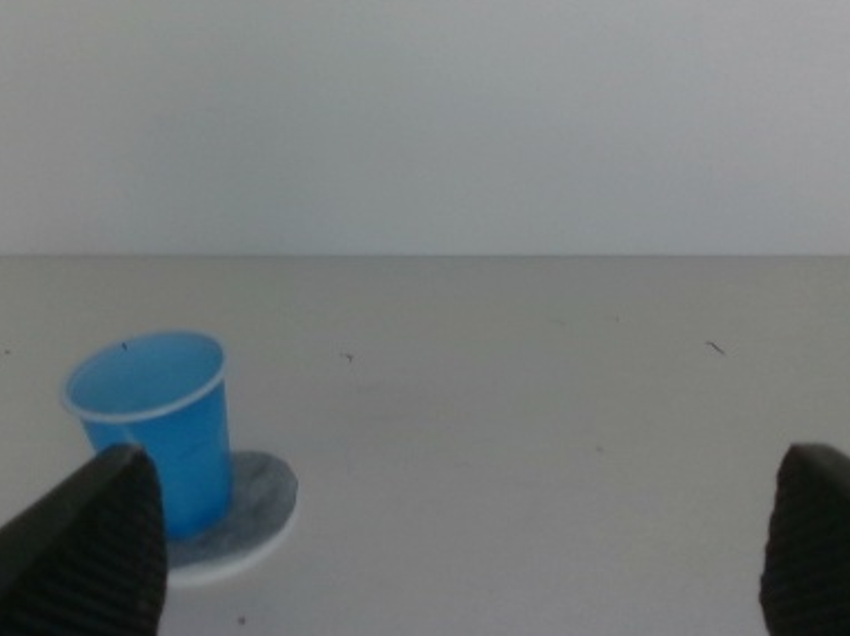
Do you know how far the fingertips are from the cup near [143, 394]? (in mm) 344 mm
